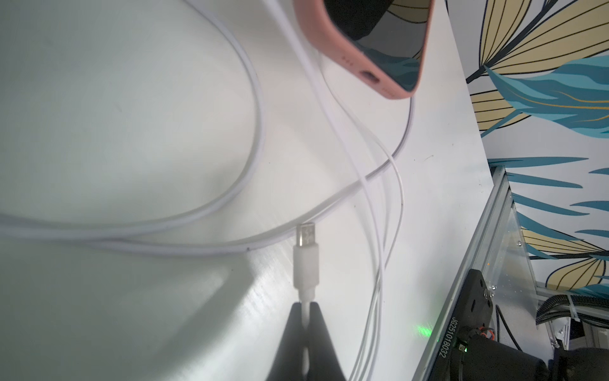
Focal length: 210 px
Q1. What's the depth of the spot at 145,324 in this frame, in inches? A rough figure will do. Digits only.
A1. 4

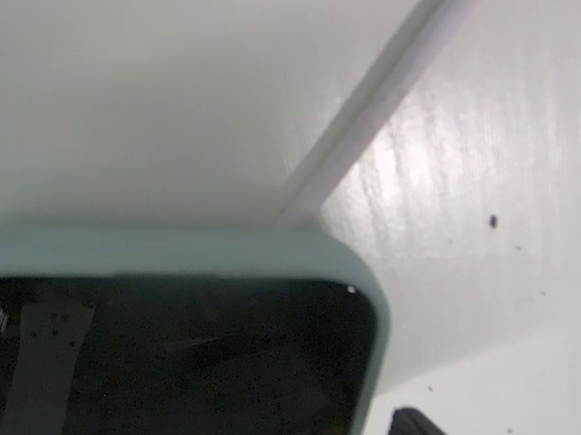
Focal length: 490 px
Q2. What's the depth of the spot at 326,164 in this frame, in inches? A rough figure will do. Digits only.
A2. 3

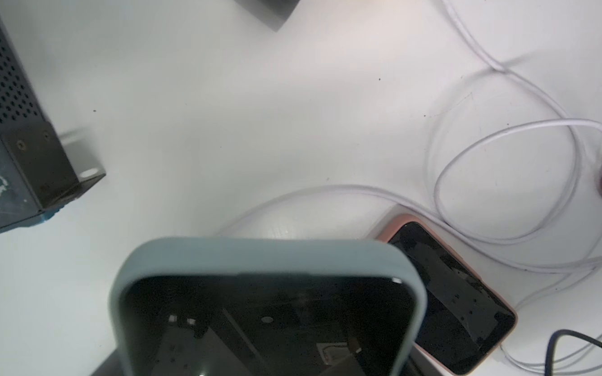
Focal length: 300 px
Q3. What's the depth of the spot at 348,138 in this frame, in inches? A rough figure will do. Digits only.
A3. 9

